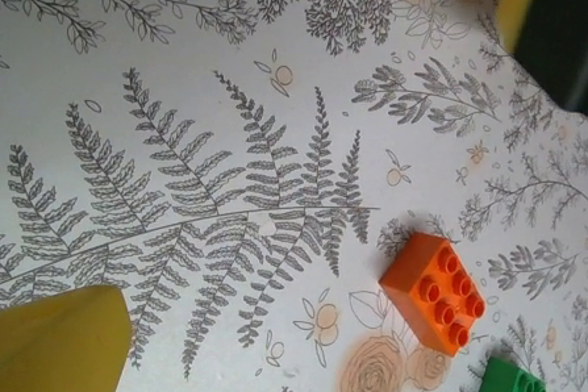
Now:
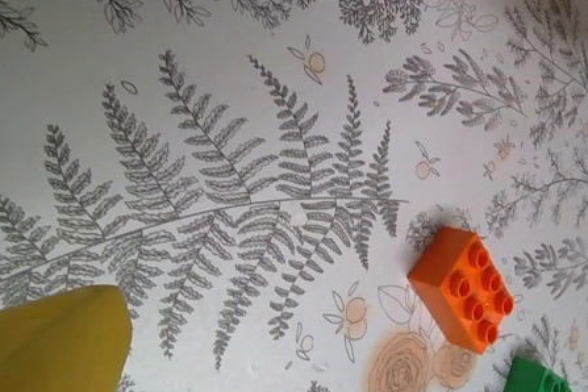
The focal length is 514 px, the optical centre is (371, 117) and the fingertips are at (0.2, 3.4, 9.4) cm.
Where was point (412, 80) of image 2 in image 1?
[382, 90]
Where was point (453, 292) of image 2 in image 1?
[422, 297]
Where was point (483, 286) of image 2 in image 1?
[454, 290]
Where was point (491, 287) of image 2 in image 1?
[461, 291]
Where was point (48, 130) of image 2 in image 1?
[11, 150]
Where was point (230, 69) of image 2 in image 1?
[196, 84]
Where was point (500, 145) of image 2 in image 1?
[473, 150]
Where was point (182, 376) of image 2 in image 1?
[150, 386]
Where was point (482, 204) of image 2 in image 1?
[455, 209]
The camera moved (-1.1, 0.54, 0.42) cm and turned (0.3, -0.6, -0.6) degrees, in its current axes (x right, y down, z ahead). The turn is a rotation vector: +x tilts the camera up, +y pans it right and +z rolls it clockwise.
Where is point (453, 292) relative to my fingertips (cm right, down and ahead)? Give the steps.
Match in image 1: (422, 297)
Lens distortion: small
Without the rotation = (422, 297) rotated by (-0.3, 0.6, 0.6) degrees = (426, 301)
Disparity in x = 426 − 453 = -27 px
Pixels from centre = 426 − 371 = 55 px
Depth = (focal length × move right − pixels from centre × move ahead) / disparity = (514 × (-1.1) − 55 × 0.42) / (-27) = (-565.4 − 23.1) / (-27) = -588.5 / (-27) = 21.8 cm
Right of the camera = (x − centre x) × depth / focal length = (453 − 371) × 21.8 / 514 = 3.5 cm
Down from the camera = (y − centre y) × depth / focal length = (292 − 117) × 21.8 / 514 = 7.4 cm
Offset = (right, down, depth) − fingertips = (3.5, 7.4, 21.8) − (0.2, 3.4, 9.4) = (3.3, 4.0, 12.4) cm
Would the fingertips close on that exact spot? no
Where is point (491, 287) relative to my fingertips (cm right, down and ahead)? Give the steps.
Match in image 1: (461, 291)
Lens distortion: small
Without the rotation = (461, 291) rotated by (-0.3, 0.6, 0.6) degrees = (465, 295)
Disparity in x = 465 − 491 = -26 px
Pixels from centre = 465 − 371 = 94 px
Depth = (focal length × move right − pixels from centre × move ahead) / disparity = (514 × (-1.1) − 94 × 0.42) / (-26) = (-565.4 − 39.48) / (-26) = -604.88 / (-26) = 23.3 cm
Right of the camera = (x − centre x) × depth / focal length = (491 − 371) × 23.3 / 514 = 5.4 cm
Down from the camera = (y − centre y) × depth / focal length = (287 − 117) × 23.3 / 514 = 7.7 cm
Offset = (right, down, depth) − fingertips = (5.4, 7.7, 23.3) − (0.2, 3.4, 9.4) = (5.2, 4.3, 13.9) cm
Would the fingertips close on that exact spot? no
